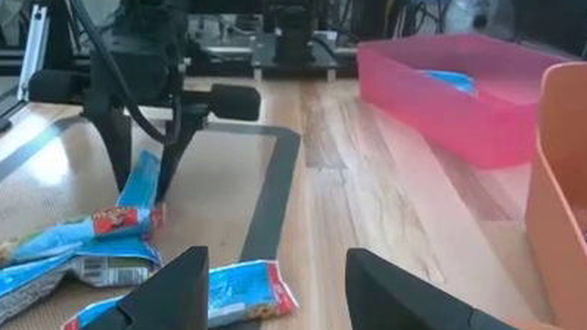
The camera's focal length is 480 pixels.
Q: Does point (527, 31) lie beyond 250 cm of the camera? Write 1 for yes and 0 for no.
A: 1
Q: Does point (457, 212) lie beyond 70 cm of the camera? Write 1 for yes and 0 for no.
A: 0
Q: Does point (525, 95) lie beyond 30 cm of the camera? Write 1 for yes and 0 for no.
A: 1
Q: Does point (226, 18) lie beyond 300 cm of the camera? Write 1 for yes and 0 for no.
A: 0
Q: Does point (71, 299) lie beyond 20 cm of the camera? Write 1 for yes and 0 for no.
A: 1
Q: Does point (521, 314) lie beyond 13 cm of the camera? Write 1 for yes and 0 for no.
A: 1
